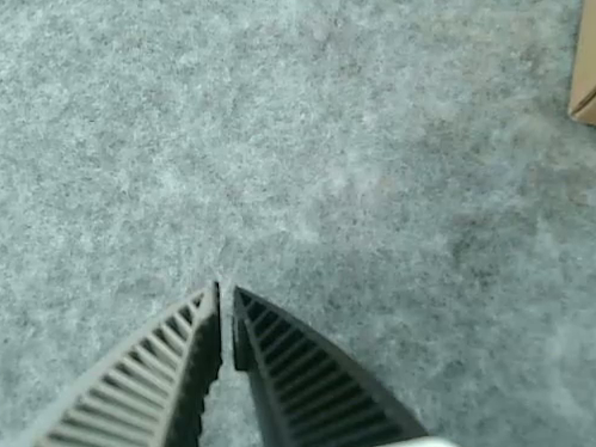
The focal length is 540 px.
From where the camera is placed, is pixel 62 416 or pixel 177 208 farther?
pixel 177 208

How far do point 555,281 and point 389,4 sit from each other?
0.10 metres

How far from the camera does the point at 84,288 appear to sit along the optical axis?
0.512 ft

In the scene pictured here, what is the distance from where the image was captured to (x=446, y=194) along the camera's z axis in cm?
15.7

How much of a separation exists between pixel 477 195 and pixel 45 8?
6.14 inches

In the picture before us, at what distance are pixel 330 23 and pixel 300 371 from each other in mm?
119

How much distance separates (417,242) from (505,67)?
62 millimetres

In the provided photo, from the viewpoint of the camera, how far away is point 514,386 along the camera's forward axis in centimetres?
14.1

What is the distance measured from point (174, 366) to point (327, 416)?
0.03 m

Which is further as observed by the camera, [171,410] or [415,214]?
[415,214]

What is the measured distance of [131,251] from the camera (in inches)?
6.23

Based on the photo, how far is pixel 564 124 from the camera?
0.16m

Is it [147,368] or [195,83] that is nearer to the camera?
[147,368]

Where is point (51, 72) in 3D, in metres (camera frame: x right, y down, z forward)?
(-0.082, -0.050, 0.178)

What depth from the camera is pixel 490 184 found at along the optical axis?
0.512 ft

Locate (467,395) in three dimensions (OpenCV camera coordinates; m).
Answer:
(0.044, 0.044, 0.141)

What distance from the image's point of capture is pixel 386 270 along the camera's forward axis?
5.98 inches

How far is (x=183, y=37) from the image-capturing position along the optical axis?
7.03 inches

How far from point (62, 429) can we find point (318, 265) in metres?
0.08

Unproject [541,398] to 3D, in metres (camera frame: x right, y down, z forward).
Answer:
(0.062, 0.045, 0.140)

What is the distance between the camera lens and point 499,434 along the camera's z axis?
138mm
